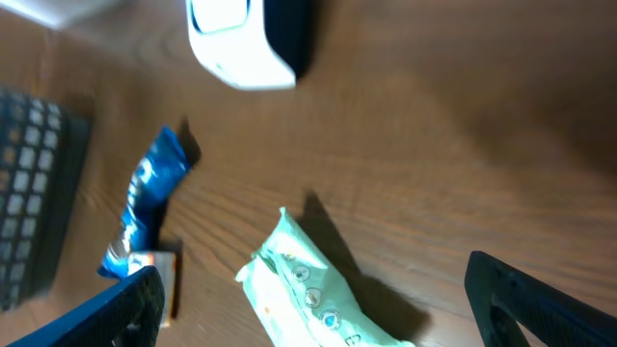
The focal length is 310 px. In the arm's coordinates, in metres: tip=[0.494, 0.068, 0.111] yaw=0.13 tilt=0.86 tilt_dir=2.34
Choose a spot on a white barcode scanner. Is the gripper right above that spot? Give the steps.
White barcode scanner: at (249, 34)
Where the gripper would land: (418, 266)
Gap right in the image ≈ -0.087 m
Gap up in the image ≈ 0.159 m
Image right, in the arm's axes = (cos(yaw), sin(yaw)) = (cos(0.13), sin(0.13)) = (0.992, 0.130)
Image up, in the arm's axes = (-sin(yaw), cos(yaw)) = (-0.130, 0.992)
Move = gap right × image right + gap up × image up = -0.087 × (0.992, 0.130) + 0.159 × (-0.130, 0.992) = (-0.107, 0.146) m
Goal = tip + move = (0.494, 0.068) + (-0.107, 0.146) = (0.387, 0.214) m
Length of the move = √((-0.107)² + 0.146²) = 0.181 m
Lined up (within 0.02 m)? 0.181 ≥ 0.02, so no
